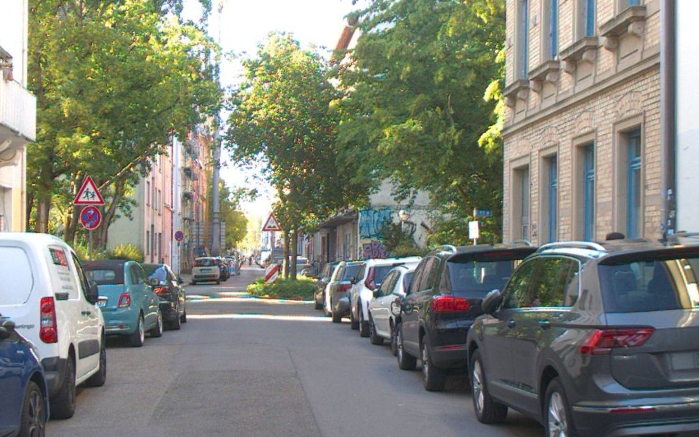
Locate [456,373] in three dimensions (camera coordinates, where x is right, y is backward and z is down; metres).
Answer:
(1.28, -13.42, 1.76)

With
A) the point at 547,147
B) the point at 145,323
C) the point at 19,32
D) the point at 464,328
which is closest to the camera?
the point at 464,328

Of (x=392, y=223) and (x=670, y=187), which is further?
(x=392, y=223)

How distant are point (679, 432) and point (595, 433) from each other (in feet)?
1.77

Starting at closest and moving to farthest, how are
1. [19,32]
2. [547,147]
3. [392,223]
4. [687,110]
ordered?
[687,110]
[547,147]
[19,32]
[392,223]

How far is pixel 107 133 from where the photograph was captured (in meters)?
33.2

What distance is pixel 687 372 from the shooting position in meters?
7.64

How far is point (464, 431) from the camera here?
34.4 feet

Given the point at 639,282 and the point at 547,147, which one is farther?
the point at 547,147

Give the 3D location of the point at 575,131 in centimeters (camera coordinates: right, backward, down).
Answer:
(415, -2088, -153)

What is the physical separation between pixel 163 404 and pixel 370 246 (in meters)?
50.2

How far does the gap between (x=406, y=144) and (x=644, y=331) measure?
2192 cm

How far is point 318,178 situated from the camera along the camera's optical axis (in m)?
44.4

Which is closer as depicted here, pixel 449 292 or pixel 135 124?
pixel 449 292

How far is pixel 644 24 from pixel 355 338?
27.7ft

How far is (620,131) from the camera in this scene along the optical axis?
60.3 ft

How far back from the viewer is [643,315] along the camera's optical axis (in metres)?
7.71

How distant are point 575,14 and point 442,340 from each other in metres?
9.95

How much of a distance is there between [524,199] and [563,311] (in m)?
17.2

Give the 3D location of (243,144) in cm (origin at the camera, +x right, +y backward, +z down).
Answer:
(-420, -4409, -282)

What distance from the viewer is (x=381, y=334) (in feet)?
66.2

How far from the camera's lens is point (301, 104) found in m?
42.9

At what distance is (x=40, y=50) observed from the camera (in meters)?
33.5
